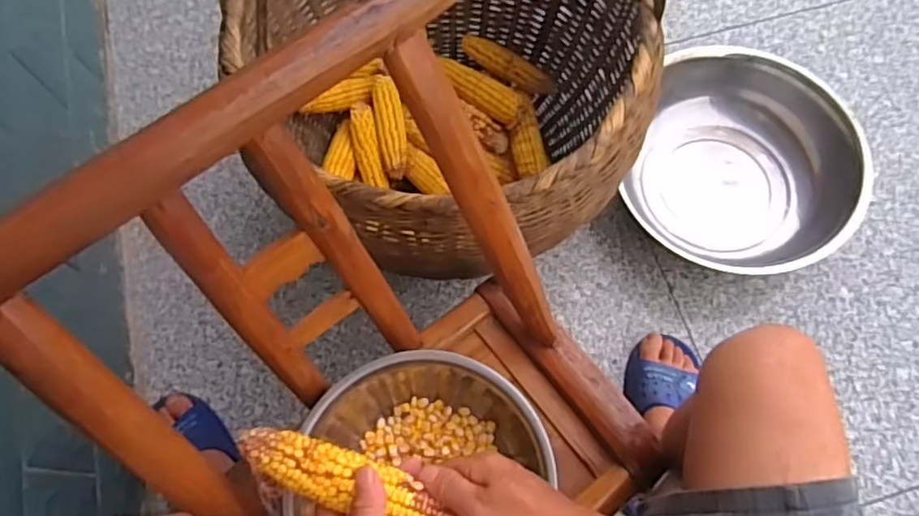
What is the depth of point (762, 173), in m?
0.935
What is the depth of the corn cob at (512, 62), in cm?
103.7
